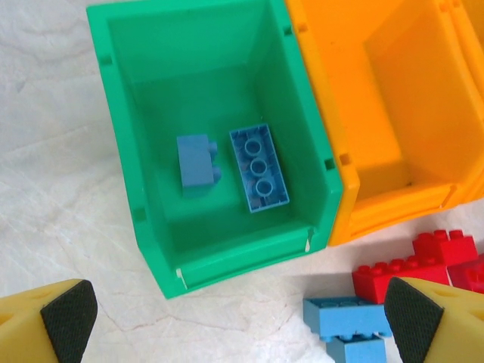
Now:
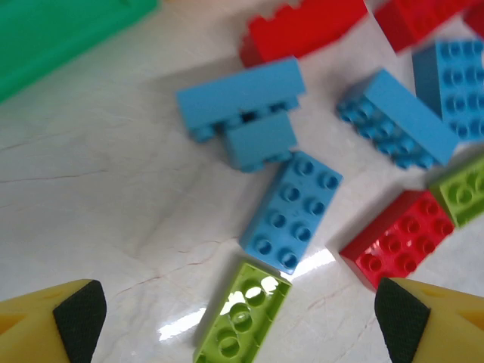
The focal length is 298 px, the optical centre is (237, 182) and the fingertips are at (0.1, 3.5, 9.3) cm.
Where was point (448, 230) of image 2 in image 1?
out of view
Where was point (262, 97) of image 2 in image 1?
[372, 327]
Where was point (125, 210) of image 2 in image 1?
out of view
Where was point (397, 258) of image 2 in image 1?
out of view
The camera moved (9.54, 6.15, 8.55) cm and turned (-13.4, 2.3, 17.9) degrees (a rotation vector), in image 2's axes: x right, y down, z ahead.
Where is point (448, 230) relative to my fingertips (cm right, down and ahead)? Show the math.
Match in image 1: out of view, so can't triangulate
Estimated depth ~ 18.0 cm
Right of the camera ~ 12.9 cm
Down from the camera ~ 2.9 cm
From the fingertips = (right, down, depth) - fingertips = (12.9, 2.9, 18.0) - (0.1, 3.5, 9.3) = (12.8, -0.6, 8.7) cm
Between the fingers? no
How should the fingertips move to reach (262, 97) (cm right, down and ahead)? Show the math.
Match in image 1: (372, 327)
Lens distortion: small
Without the rotation = (372, 327) rotated by (13.4, -2.3, -17.9) degrees = (374, 206)
Disparity in x = 374 - 262 = 112 px
Pixels from centre = 374 - 237 = 137 px
Depth = (focal length * move right - pixels from centre * move ahead) / disparity = (298 * 9.54 - 137 * 8.55) / 112 = (2842.92 - 1171.35) / 112 = 1671.57 / 112 = 14.9 cm
Right of the camera = (x - centre x) * depth / focal length = (262 - 237) * 14.9 / 298 = 1.2 cm
Down from the camera = (y - centre y) * depth / focal length = (97 - 182) * 14.9 / 298 = -4.2 cm
From the fingertips = (right, down, depth) - fingertips = (1.2, -4.2, 14.9) - (0.1, 3.5, 9.3) = (1.1, -7.7, 5.6) cm
Between the fingers? no
